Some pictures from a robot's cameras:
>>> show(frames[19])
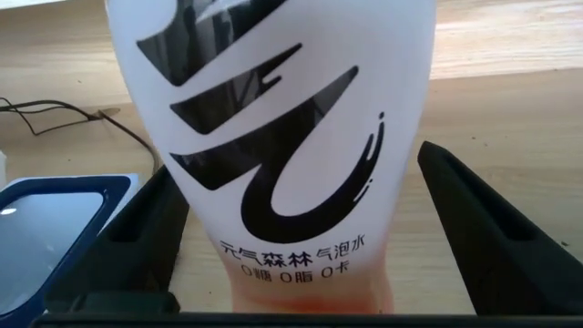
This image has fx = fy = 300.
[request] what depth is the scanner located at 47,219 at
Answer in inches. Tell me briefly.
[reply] About 6.2 inches.
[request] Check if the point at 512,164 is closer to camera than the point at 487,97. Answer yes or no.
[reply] yes
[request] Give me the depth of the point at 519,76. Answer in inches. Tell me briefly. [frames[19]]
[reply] Somewhere near 15.3 inches.
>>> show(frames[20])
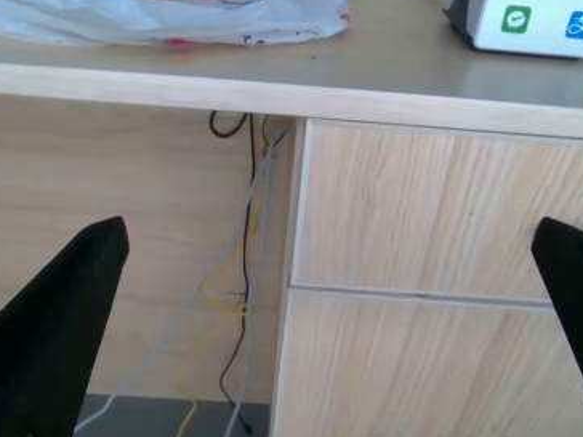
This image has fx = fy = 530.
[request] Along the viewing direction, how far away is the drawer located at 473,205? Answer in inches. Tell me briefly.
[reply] 13.4 inches or so.
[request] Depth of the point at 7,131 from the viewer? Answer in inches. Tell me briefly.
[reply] That's 32.4 inches.
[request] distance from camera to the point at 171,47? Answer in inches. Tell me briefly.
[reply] 13.2 inches or so.
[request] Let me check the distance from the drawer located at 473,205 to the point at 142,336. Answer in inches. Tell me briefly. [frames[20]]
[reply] It's about 34.2 inches.
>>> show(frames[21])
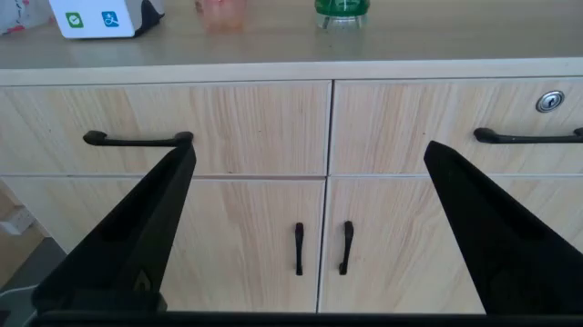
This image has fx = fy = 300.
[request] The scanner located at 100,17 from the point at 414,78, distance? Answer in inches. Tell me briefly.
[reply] Estimated: 14.7 inches.
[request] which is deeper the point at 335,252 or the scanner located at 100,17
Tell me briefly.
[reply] The point at 335,252, by depth.
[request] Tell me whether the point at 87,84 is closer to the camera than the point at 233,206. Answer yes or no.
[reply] yes
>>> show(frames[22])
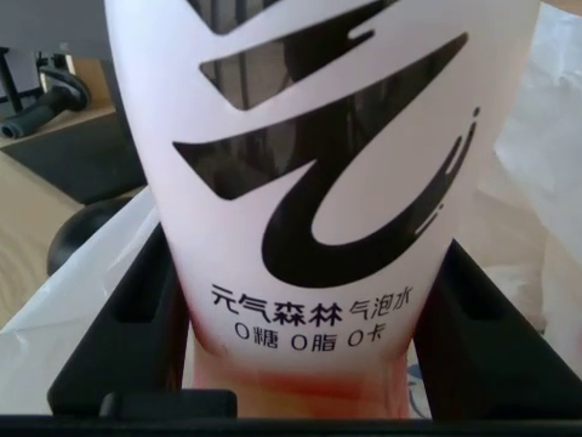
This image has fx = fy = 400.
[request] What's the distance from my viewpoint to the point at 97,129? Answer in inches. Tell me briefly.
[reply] 18.6 inches.
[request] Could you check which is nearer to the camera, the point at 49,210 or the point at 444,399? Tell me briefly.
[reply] The point at 444,399 is in front.
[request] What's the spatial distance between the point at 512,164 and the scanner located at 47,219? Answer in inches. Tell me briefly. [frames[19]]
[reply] I get 13.2 inches.
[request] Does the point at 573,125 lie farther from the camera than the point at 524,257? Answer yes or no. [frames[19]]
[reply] yes
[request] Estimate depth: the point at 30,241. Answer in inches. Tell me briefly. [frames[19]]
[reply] Roughly 5.8 inches.
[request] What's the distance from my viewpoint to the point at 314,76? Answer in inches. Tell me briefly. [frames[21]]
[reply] Around 12.3 inches.
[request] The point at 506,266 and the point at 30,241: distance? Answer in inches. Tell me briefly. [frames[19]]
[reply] Estimated: 7.8 inches.
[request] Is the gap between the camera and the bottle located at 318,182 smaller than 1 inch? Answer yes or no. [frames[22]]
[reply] no
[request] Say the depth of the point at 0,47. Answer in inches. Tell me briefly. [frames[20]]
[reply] Its depth is about 12.5 inches.
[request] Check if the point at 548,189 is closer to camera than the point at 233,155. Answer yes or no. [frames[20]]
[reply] yes
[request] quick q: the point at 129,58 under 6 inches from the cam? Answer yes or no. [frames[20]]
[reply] no
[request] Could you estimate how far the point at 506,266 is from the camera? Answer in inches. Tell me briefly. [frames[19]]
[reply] About 2.9 inches.
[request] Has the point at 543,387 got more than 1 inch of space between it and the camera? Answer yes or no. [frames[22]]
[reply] yes
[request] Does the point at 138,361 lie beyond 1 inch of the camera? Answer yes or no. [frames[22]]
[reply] yes
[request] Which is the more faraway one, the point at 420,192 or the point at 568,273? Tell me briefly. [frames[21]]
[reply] The point at 420,192 lies farther out.
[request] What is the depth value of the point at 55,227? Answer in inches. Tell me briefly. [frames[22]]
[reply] It's roughly 11.7 inches from the lens.
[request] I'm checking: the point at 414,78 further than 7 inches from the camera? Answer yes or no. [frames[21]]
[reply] yes
